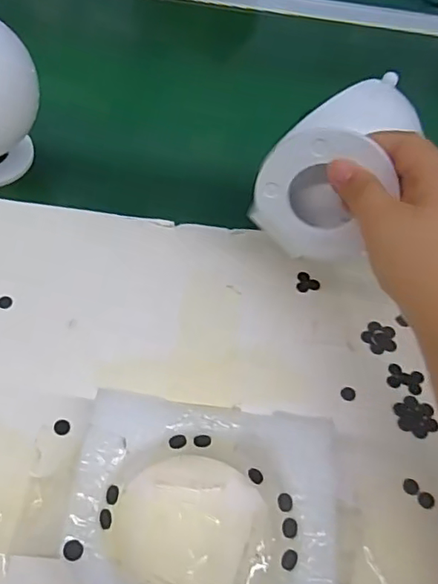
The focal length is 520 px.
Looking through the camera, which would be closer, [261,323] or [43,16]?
[261,323]

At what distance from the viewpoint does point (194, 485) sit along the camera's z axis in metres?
0.317

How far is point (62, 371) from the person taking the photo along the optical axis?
35.0 centimetres

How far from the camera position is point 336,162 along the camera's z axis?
0.322m

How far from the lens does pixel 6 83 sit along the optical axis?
382 millimetres

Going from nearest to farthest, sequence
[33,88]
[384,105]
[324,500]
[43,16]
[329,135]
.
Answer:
[324,500]
[329,135]
[384,105]
[33,88]
[43,16]

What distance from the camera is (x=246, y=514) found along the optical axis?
31.5 centimetres

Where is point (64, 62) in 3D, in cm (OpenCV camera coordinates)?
(-34.4, -50.4, 114.6)

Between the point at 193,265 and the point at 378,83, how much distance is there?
17.6 cm

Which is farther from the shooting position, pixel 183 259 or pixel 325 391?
pixel 183 259

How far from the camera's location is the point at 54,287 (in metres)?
0.384

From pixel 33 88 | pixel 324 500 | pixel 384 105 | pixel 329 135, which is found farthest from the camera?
pixel 33 88

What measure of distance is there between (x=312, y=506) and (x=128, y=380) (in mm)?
144

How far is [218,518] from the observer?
31.0cm

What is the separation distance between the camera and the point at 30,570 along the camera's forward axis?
0.273 meters

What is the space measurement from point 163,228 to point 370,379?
0.196 meters

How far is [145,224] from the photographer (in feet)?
1.388

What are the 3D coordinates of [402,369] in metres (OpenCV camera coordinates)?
(0.132, 0.058, 0.395)

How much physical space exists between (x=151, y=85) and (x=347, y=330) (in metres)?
0.938

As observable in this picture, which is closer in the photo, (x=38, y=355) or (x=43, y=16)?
(x=38, y=355)

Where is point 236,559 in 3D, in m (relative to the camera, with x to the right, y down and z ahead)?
(0.010, 0.158, 0.299)

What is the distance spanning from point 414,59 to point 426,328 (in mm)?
828
